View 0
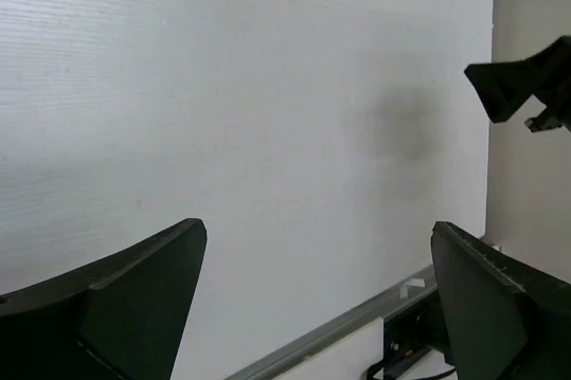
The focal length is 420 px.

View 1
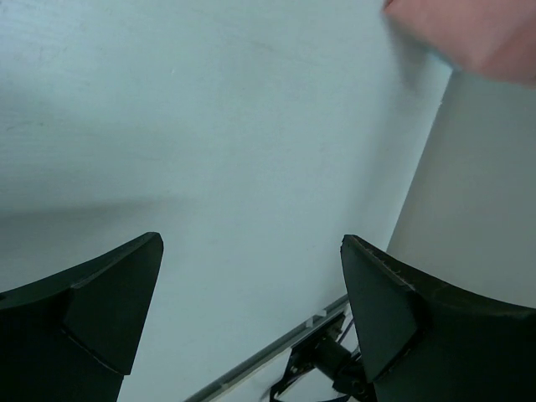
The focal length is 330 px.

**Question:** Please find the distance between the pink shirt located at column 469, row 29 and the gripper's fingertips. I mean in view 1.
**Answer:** approx 38.3 centimeters

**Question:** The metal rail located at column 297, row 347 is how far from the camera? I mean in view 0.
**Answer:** Roughly 50.0 centimeters from the viewpoint.

